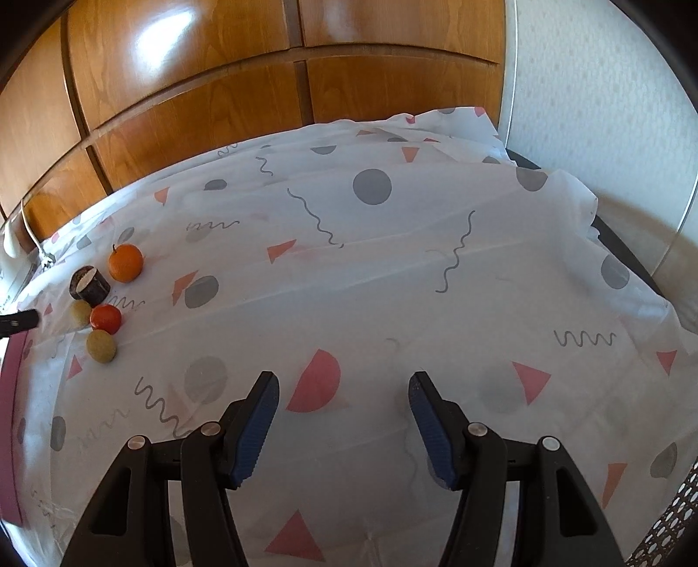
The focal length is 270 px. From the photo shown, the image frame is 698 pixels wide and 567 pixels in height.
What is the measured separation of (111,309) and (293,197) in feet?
0.611

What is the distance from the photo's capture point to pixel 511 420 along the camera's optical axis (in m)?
0.108

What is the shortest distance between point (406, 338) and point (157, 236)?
0.285 m

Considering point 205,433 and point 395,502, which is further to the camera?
point 395,502

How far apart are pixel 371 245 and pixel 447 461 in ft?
0.520

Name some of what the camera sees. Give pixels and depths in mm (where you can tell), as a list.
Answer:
- red fruit (106, 317)
- yellow fruit (101, 346)
- white patterned cloth (393, 284): 170 mm

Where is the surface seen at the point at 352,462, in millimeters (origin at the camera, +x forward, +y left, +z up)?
(106, -4, -71)

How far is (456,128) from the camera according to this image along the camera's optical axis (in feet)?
0.981

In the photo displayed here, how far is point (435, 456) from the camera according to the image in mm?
75

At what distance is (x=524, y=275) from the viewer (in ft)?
0.542

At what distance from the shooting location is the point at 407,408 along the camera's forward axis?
121 millimetres

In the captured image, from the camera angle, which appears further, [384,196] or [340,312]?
[384,196]

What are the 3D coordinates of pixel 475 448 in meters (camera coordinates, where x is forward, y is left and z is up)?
(0.064, -0.039, -0.042)

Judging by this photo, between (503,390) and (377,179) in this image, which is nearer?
(503,390)

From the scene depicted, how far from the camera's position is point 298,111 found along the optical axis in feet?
1.114

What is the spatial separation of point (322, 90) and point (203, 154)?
211 millimetres

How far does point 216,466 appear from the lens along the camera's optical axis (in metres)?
0.059

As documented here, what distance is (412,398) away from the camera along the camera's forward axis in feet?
0.361
